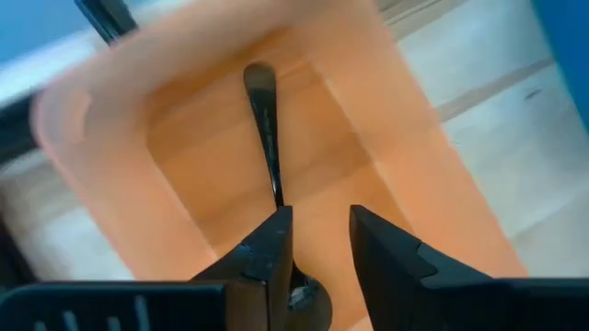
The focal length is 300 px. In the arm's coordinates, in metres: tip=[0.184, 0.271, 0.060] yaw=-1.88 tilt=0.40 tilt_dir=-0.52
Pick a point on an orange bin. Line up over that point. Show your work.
Orange bin: at (111, 175)
Where the gripper would land: (303, 204)
Offset right in the image ≈ -0.110 m
Offset up in the image ≈ 0.018 m
Image right, in the arm's axes = (cos(yaw), sin(yaw)) = (cos(-1.88), sin(-1.88)) = (-0.304, -0.953)
Image up, in the arm's axes = (-sin(yaw), cos(yaw)) = (0.953, -0.304)
Move = offset right × image right + offset up × image up = -0.110 × (-0.304, -0.953) + 0.018 × (0.953, -0.304) = (0.051, 0.099) m
Goal = tip + move = (0.184, 0.271) + (0.051, 0.099) = (0.235, 0.370) m
Distance to move = √(0.051² + 0.099²) = 0.111 m
Lined up before the move (within 0.02 m)? 0.111 ≥ 0.02, so no
